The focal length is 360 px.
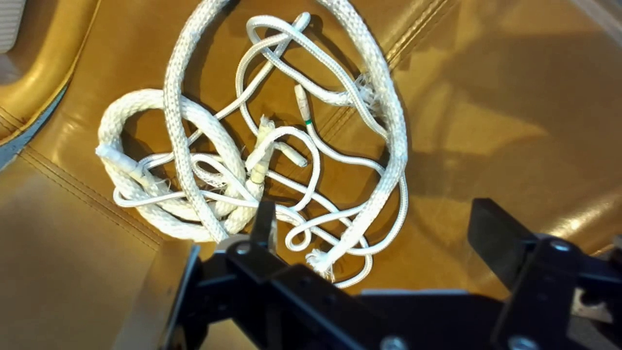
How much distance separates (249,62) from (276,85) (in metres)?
0.03

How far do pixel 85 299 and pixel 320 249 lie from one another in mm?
215

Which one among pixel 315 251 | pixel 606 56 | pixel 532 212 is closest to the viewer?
pixel 606 56

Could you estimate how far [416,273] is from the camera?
1.128 ft

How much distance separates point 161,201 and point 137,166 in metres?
0.04

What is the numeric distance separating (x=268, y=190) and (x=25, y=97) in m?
0.24

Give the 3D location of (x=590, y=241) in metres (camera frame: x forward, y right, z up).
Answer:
(0.284, 0.223, -0.053)

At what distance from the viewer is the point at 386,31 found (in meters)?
0.27

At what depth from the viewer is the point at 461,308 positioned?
89mm

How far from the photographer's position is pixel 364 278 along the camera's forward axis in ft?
1.17

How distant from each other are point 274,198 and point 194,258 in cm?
23.7

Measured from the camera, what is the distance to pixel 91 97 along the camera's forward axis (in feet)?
1.10

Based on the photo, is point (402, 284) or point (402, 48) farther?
point (402, 284)

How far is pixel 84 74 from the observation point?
33.0 centimetres

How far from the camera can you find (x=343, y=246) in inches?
12.97

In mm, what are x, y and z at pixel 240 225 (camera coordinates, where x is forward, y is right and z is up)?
(354, -70, -49)

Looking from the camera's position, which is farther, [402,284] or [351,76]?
[402,284]

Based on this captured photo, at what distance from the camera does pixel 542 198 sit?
0.29 m

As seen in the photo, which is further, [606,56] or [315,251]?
[315,251]

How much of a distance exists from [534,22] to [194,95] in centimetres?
27.2

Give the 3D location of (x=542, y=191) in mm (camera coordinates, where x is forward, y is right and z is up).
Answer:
(285, 186, -13)

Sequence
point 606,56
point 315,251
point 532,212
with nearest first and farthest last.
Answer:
1. point 606,56
2. point 532,212
3. point 315,251

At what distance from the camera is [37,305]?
0.957ft
